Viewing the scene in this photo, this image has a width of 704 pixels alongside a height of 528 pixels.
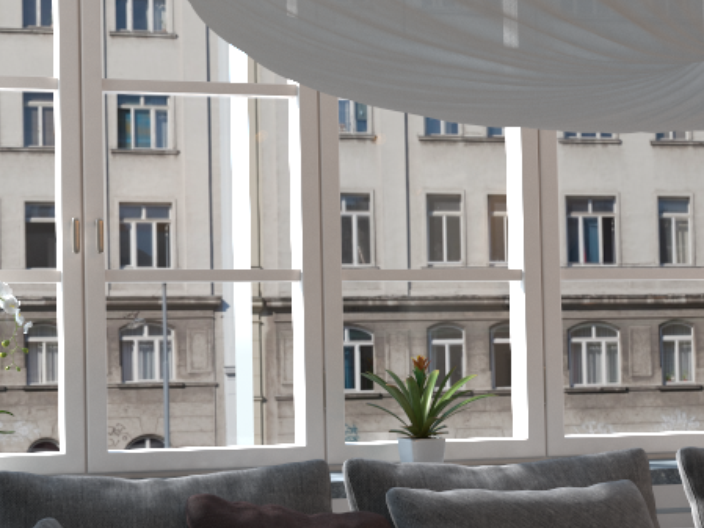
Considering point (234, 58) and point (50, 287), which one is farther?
point (50, 287)

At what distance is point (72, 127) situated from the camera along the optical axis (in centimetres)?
376

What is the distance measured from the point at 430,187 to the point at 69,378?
5103cm

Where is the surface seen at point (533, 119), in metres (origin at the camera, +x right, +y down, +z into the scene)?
(0.24, -0.19, 1.92)

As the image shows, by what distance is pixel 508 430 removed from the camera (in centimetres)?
5285

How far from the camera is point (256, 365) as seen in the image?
54.9m

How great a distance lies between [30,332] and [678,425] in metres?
26.2

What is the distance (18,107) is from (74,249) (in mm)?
56760

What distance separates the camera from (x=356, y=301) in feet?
179

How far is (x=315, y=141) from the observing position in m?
4.00

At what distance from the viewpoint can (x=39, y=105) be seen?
5840cm

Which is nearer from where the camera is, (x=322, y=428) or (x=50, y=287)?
(x=322, y=428)

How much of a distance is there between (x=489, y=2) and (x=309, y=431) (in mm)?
2655

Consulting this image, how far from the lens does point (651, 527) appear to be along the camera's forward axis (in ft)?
11.2

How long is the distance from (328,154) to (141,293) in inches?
2145

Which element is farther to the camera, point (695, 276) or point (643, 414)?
point (643, 414)

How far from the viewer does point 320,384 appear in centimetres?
396

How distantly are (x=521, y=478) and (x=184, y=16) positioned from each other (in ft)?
185

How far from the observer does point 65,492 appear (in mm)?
3094

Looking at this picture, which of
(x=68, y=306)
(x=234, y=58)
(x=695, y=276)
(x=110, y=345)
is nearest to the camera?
(x=68, y=306)

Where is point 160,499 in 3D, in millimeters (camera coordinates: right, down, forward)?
(-440, 543, 3156)

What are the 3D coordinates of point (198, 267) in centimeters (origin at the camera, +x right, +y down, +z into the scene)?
(-642, 13, 5767)

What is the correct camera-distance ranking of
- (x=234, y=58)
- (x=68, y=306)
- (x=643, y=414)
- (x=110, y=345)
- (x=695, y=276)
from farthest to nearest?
(x=110, y=345) → (x=643, y=414) → (x=234, y=58) → (x=695, y=276) → (x=68, y=306)
